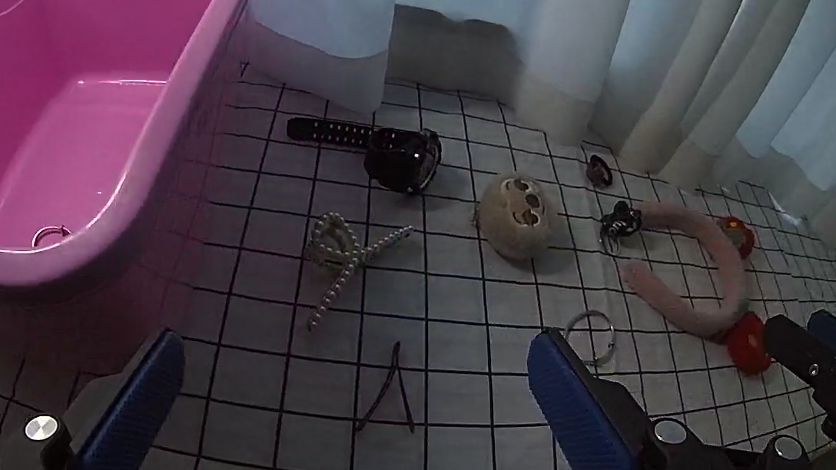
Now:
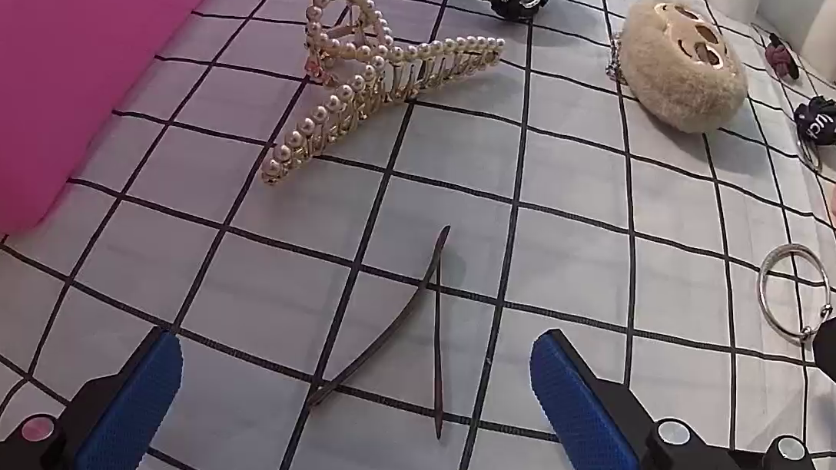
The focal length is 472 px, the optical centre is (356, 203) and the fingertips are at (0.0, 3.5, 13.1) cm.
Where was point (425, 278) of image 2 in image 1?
[392, 365]
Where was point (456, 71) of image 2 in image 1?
[387, 247]
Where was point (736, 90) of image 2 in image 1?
[547, 236]
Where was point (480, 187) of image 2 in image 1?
[407, 314]
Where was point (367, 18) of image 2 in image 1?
[344, 234]
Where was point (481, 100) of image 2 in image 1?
[400, 260]
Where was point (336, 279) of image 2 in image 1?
[351, 372]
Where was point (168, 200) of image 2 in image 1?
[249, 344]
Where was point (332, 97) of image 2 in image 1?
[336, 285]
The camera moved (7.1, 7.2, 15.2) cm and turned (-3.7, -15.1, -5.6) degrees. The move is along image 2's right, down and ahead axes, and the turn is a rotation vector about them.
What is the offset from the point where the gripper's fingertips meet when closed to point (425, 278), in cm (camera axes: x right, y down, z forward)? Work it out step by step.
Same point in image 1: (392, 365)
Lens distortion: small
With the camera's turn undone = (392, 365) rotated by (3.7, 15.1, 5.6) degrees = (505, 348)
Disparity in x = 505 - 425 = 80 px
Pixels from centre = 505 - 356 = 149 px
Depth = (focal length * move right - pixels from centre * move ahead) / disparity = (472 * 7.1 - 149 * 15.2) / 80 = (3351.2 - 2264.8) / 80 = 1086.4 / 80 = 13.6 cm
Right of the camera = (x - centre x) * depth / focal length = (425 - 356) * 13.6 / 472 = 2.0 cm
Down from the camera = (y - centre y) * depth / focal length = (278 - 203) * 13.6 / 472 = 2.2 cm
From the fingertips = (right, down, depth) - fingertips = (2.0, 2.2, 13.6) - (0.0, 3.5, 13.1) = (2.0, -1.3, 0.5) cm
Would the fingertips close on that exact spot? maybe
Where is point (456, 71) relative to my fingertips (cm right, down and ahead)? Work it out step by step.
Same point in image 1: (387, 247)
Lens distortion: small
With the camera's turn undone = (387, 247) rotated by (3.7, 15.1, 5.6) degrees = (513, 227)
Disparity in y = 227 - 71 = 156 px
Pixels from centre = 227 - 203 = 24 px
Depth = (focal length * move down - pixels from centre * move ahead) / disparity = (472 * 7.2 - 24 * 15.2) / 156 = (3398.4 - 364.8) / 156 = 3033.6 / 156 = 19.4 cm
Right of the camera: about 4.3 cm
Down from the camera: about -5.7 cm
From the fingertips = (right, down, depth) - fingertips = (4.3, -5.7, 19.4) - (0.0, 3.5, 13.1) = (4.3, -9.2, 6.3) cm
Would the fingertips close on that exact spot? no
